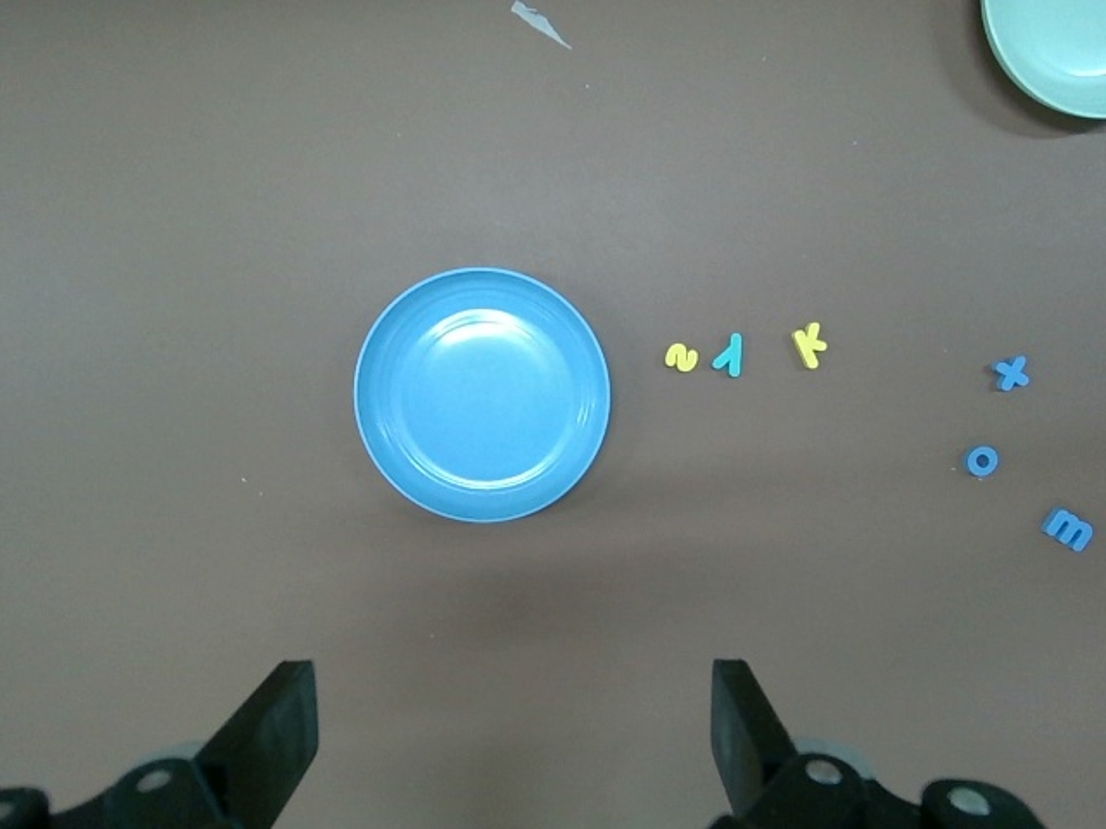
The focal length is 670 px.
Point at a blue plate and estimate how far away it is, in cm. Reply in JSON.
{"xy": [481, 380], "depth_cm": 53.3}
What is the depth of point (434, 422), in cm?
53.5
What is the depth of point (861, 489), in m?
0.553
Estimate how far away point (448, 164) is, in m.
0.519
